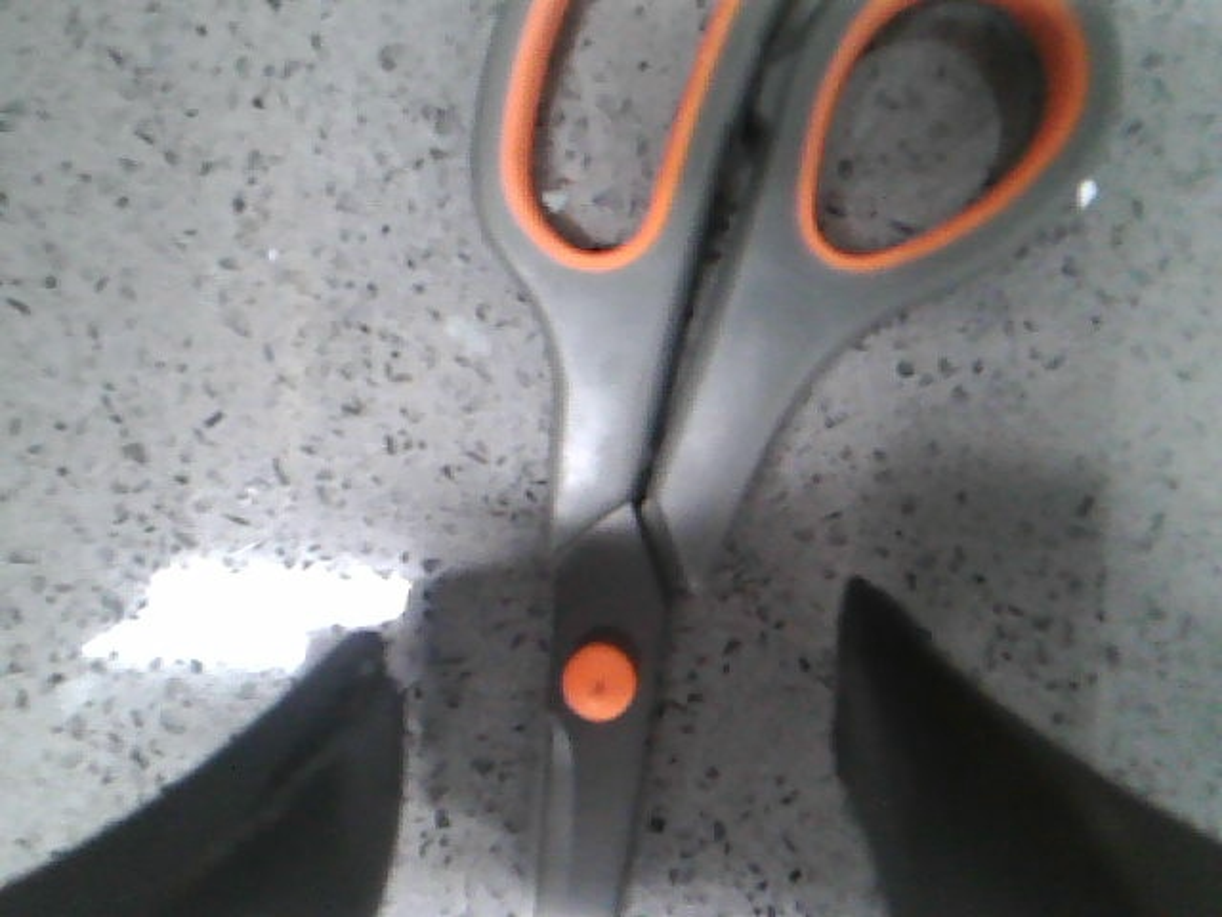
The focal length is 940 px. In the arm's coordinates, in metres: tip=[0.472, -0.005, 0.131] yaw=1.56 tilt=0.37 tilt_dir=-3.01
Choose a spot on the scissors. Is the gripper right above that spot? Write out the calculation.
Scissors: at (655, 467)
Where the gripper would land: (632, 675)
Gap right in the image: about 0.004 m
Gap up in the image: about 0.027 m
Image right, in the arm's axes = (cos(yaw), sin(yaw)) = (cos(1.56), sin(1.56)) = (0.011, 1.000)
Image up, in the arm's axes = (-sin(yaw), cos(yaw)) = (-1.000, 0.011)
Move = gap right * image right + gap up * image up = 0.004 * (0.011, 1.000) + 0.027 * (-1.000, 0.011) = (-0.027, 0.004) m
New position = tip + move = (0.472, -0.005) + (-0.027, 0.004) = (0.445, -0.001) m
Distance to move = sqrt((-0.027)^2 + 0.004^2) = 0.027 m
Lined up (within 0.02 m)? 0.027 >= 0.02, so no
